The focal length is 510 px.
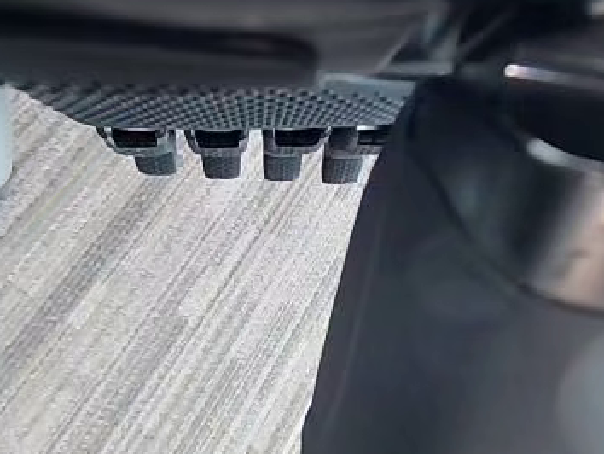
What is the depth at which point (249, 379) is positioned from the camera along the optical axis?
0.754m

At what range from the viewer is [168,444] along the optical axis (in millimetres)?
677

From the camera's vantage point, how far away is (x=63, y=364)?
1.945 feet

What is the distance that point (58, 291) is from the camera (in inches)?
23.19

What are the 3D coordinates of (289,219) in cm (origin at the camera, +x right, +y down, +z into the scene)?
(-2.2, -1.2, 79.6)

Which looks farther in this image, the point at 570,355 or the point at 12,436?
the point at 12,436

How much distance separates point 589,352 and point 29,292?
2.069ft

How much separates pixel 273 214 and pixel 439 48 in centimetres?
72.8

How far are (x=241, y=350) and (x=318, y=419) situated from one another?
70.6 cm

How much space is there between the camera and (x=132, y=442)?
0.646 m

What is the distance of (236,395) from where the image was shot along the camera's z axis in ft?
2.432

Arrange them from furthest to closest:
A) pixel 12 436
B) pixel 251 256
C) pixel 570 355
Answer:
pixel 251 256 > pixel 12 436 > pixel 570 355

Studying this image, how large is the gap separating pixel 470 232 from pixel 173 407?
2.314ft

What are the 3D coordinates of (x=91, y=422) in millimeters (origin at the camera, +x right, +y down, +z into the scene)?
(-265, 246, 613)

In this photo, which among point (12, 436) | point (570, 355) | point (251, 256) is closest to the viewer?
point (570, 355)

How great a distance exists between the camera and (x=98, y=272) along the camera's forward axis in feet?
2.027

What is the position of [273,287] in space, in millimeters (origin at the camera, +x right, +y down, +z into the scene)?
(-45, 94, 780)

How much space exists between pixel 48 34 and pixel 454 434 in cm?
5.8

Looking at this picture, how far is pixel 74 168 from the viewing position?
0.598 meters

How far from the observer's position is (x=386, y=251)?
2.16 inches

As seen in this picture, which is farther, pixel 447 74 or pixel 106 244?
pixel 106 244

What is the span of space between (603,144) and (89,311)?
64.5 cm

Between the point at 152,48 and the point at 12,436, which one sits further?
the point at 12,436
